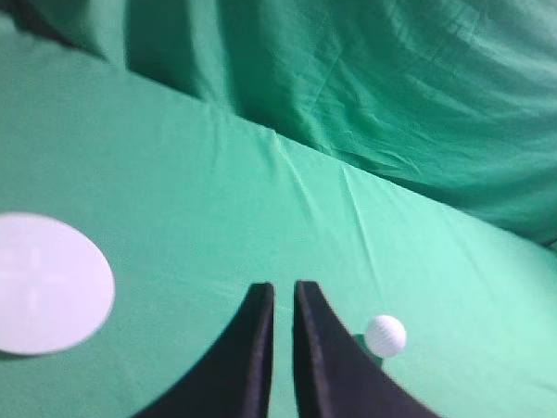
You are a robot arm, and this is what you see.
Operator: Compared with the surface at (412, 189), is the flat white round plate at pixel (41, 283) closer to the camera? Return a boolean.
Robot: true
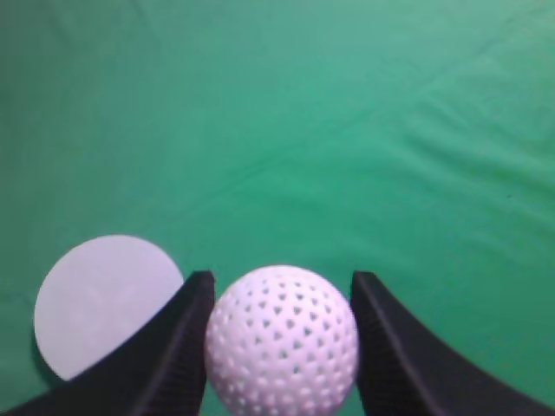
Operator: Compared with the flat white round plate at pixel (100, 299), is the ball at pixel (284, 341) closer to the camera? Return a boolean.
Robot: true
